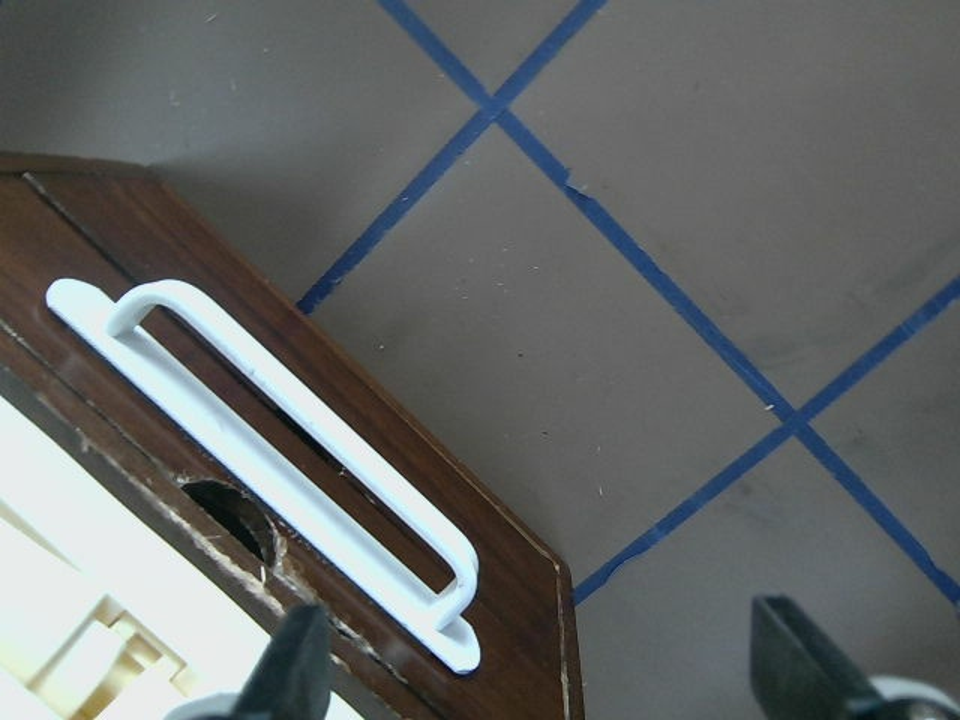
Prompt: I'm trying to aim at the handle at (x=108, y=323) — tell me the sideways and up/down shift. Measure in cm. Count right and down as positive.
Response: -14.4, -6.3

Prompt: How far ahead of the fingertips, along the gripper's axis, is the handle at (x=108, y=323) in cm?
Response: 9.0

